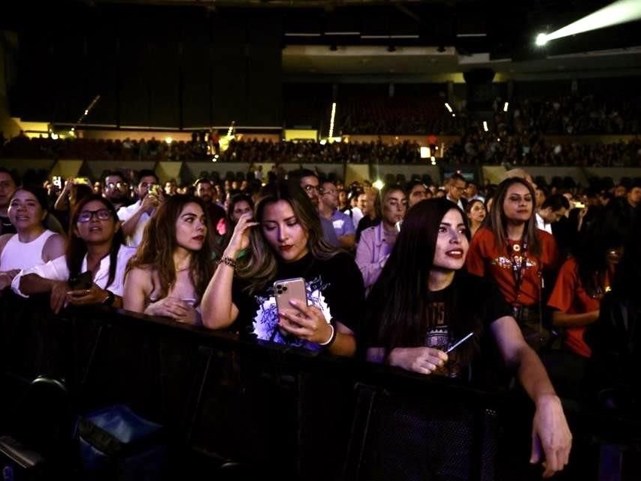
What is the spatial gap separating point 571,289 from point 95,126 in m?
24.3

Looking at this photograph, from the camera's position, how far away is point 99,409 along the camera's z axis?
2.36m

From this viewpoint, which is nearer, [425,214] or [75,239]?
[425,214]

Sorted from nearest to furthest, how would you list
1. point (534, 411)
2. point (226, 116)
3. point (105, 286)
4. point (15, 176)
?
point (534, 411) → point (105, 286) → point (15, 176) → point (226, 116)

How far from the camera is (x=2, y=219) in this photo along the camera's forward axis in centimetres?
490

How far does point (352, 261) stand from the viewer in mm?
2562

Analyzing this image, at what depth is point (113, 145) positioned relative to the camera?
19.2 meters

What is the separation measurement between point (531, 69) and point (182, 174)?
731 inches

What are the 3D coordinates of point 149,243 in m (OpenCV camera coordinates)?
(-0.92, 0.02, 3.11)

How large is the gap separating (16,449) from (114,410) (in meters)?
0.60

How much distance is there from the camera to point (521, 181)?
3.83 metres

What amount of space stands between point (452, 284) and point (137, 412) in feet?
4.55

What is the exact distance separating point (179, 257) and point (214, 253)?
0.65ft

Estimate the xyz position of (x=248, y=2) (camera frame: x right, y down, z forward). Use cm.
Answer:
(-281, -926, 2244)

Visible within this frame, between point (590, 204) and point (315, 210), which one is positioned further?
point (590, 204)

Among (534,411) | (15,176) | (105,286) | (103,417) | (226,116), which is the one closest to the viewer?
(534,411)

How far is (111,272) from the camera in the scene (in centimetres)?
351

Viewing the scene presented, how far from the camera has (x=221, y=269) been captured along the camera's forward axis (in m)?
2.48

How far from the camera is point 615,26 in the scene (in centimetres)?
1116

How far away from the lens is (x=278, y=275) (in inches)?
99.4

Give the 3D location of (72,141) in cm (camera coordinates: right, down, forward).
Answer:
(-826, -329, 1925)

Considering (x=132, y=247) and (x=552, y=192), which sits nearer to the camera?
(x=132, y=247)

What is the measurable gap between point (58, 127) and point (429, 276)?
25.3 metres
